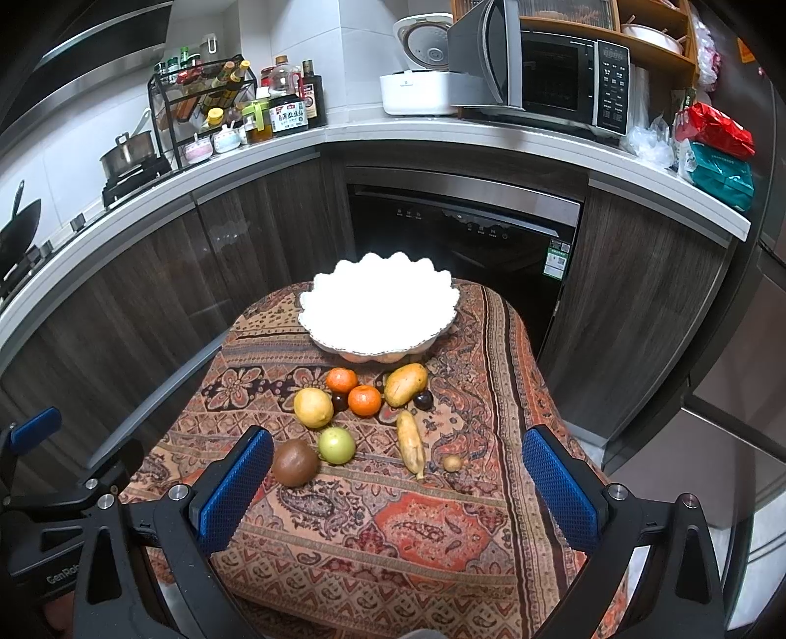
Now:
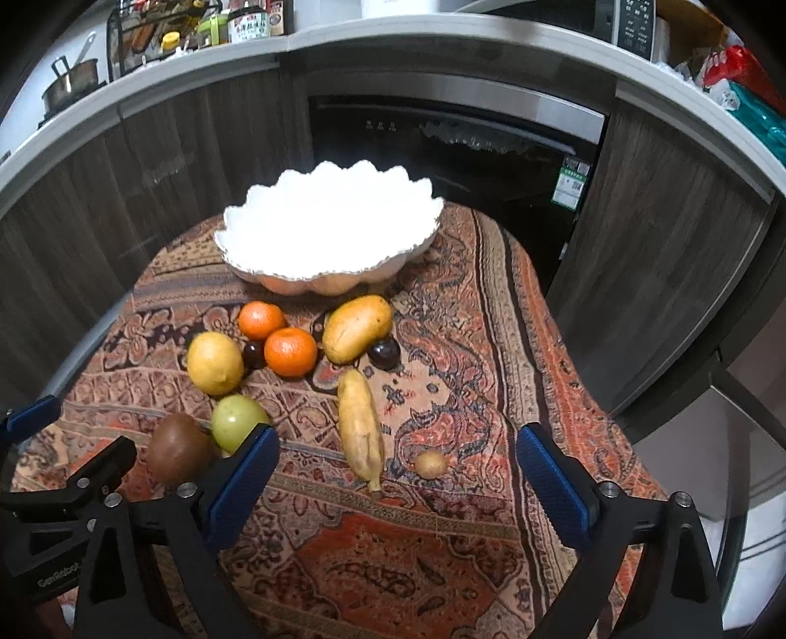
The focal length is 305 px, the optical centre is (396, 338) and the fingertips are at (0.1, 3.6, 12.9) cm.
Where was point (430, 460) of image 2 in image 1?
[452, 460]
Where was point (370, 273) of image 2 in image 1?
[413, 349]
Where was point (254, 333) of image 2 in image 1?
[339, 388]
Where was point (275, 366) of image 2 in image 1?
[356, 409]
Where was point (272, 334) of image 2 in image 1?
[353, 390]
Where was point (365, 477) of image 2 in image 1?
[415, 471]
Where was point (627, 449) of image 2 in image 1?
[581, 456]
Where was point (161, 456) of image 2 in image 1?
[287, 464]
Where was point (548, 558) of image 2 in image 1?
[523, 518]
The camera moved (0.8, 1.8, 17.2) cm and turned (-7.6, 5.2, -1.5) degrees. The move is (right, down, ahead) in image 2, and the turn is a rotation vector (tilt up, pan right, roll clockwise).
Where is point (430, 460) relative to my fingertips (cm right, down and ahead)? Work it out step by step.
In image 1: (452, 460)
Lens distortion: too large to triangulate
Depth by eye ~ 20.2 cm
Right of the camera ~ 2.4 cm
Down from the camera ~ 8.6 cm
From the fingertips = (right, down, depth) - fingertips = (2.4, 8.6, 20.2) - (0.1, 3.6, 12.9) = (2.3, 5.0, 7.3) cm
Between the fingers? no
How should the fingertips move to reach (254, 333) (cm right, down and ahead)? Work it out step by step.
In image 1: (339, 388)
Lens distortion: too large to triangulate
Depth by eye ~ 26.3 cm
Right of the camera ~ -13.3 cm
Down from the camera ~ -0.5 cm
From the fingertips = (right, down, depth) - fingertips = (-13.3, -0.5, 26.3) - (0.1, 3.6, 12.9) = (-13.4, -4.1, 13.4) cm
Between the fingers? no
